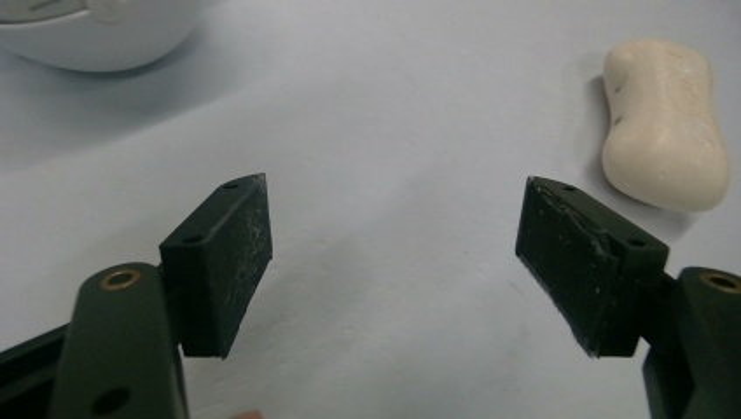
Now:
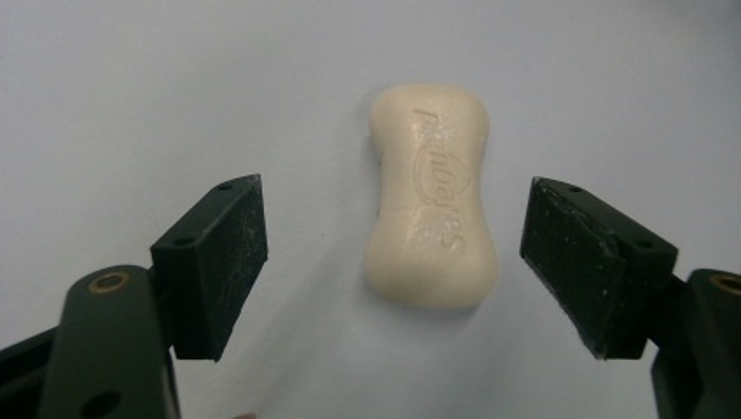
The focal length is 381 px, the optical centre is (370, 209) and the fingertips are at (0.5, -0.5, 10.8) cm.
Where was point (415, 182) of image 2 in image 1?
[669, 95]
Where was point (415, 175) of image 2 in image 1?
[668, 91]
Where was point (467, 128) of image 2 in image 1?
[704, 70]
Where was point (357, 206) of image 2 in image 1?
[580, 125]
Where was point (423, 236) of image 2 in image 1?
[680, 132]
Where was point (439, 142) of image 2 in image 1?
[686, 74]
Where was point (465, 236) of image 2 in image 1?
[713, 141]
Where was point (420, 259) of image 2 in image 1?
[678, 147]
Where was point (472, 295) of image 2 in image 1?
[714, 193]
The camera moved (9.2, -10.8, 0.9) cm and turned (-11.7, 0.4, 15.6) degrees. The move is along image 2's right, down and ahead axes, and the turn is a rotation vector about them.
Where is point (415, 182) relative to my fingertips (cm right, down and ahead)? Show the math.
In image 1: (669, 95)
Lens distortion: small
With the camera's turn undone = (669, 95) rotated by (11.7, -0.4, -15.6) degrees = (641, -83)
Disparity in y = -83 - 182 = -265 px
Pixels from centre = -83 - 209 = -292 px
Depth = (focal length * move down - pixels from centre * move ahead) / disparity = (381 * (-10.8) - (-292) * 0.9) / (-265) = (-4114.8 - (-262.8)) / (-265) = -3852 / (-265) = 14.5 cm
Right of the camera = (x - centre x) * depth / focal length = (415 - 370) * 14.5 / 381 = 1.7 cm
Down from the camera = (y - centre y) * depth / focal length = (182 - 209) * 14.5 / 381 = -1.0 cm
From the fingertips = (right, down, depth) - fingertips = (1.7, -1.0, 14.5) - (0.5, -0.5, 10.8) = (1.2, -0.5, 3.7) cm
Between the fingers? no
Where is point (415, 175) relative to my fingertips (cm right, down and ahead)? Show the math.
In image 1: (668, 91)
Lens distortion: small
With the camera's turn undone = (668, 91) rotated by (11.7, -0.4, -15.6) degrees = (639, -87)
Disparity in y = -87 - 175 = -262 px
Pixels from centre = -87 - 209 = -296 px
Depth = (focal length * move down - pixels from centre * move ahead) / disparity = (381 * (-10.8) - (-296) * 0.9) / (-262) = (-4114.8 - (-266.4)) / (-262) = -3848.4 / (-262) = 14.7 cm
Right of the camera = (x - centre x) * depth / focal length = (415 - 370) * 14.7 / 381 = 1.7 cm
Down from the camera = (y - centre y) * depth / focal length = (175 - 209) * 14.7 / 381 = -1.3 cm
From the fingertips = (right, down, depth) - fingertips = (1.7, -1.3, 14.7) - (0.5, -0.5, 10.8) = (1.2, -0.8, 3.9) cm
Between the fingers? no
